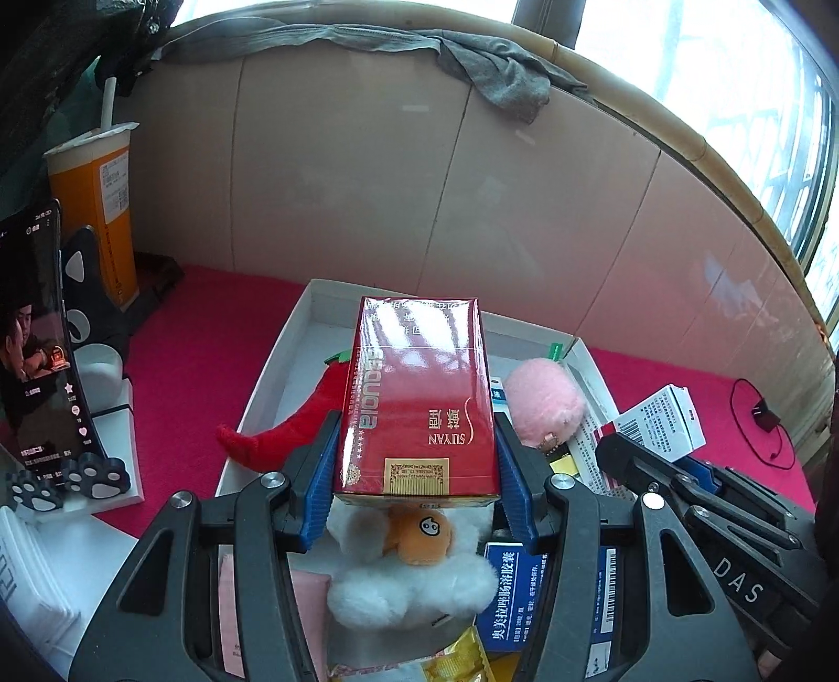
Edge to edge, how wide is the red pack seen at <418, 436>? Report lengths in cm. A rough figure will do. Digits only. 5
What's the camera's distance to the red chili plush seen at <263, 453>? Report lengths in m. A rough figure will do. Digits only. 0.13
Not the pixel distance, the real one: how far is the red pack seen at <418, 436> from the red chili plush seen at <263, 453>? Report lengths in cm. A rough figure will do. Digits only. 8
